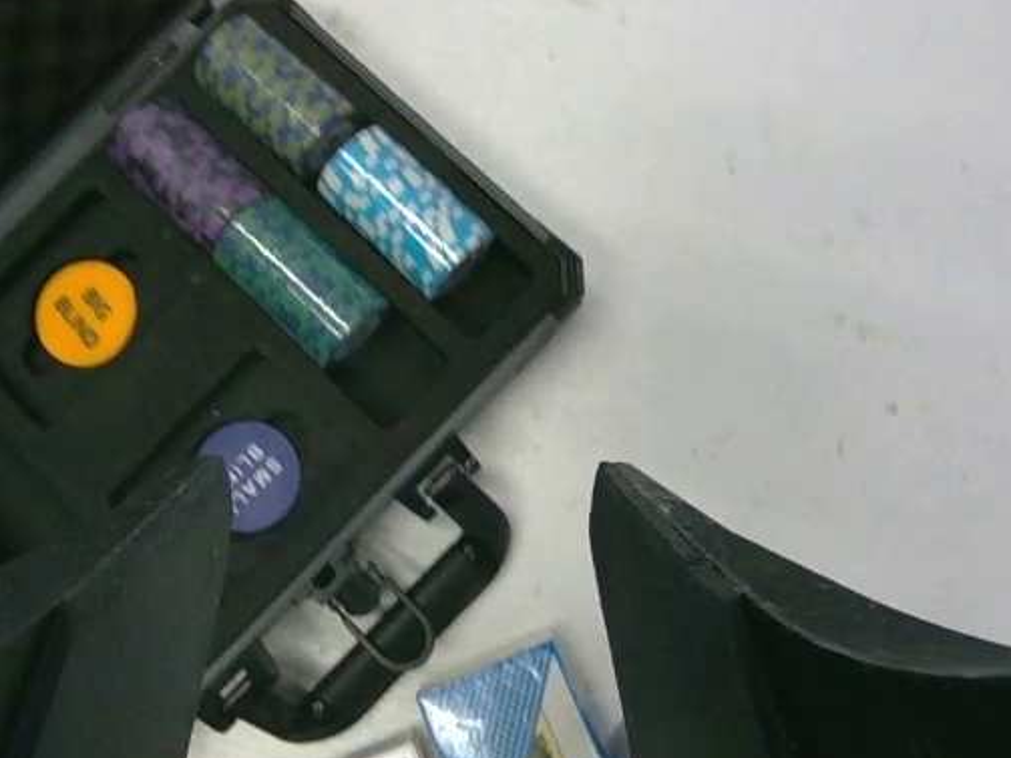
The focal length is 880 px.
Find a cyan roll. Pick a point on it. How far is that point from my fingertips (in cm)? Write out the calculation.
Where the fingertips would meet: pixel (408, 473), depth ≈ 14.9 cm
Cyan roll: pixel (380, 187), depth ≈ 35.8 cm
Ahead = object depth - fingertip depth = 35.8 - 14.9 = 20.9 cm
Right of the fingertips ≈ -1.5 cm
Down from the fingertips ≈ -9.1 cm
Straight-line distance = sqrt(ahead^2 + right^2 + down^2) = sqrt(20.9^2 + (-1.5)^2 + (-9.1)^2) = 22.8 cm
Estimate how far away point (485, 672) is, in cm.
37.4
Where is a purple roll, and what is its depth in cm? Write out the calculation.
Position in the image: (173, 161)
Opposite edges: (156, 197), (212, 137)
Apparent size = sqrt((212 - 156)^2 + (197 - 137)^2) = 82 px
Actual size ≈ 3.5 cm
Distance = focal length * actual size / apparent size = 880 * 3.5 / 82 = 37.6 cm
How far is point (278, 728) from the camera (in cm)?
37.3
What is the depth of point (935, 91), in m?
0.412
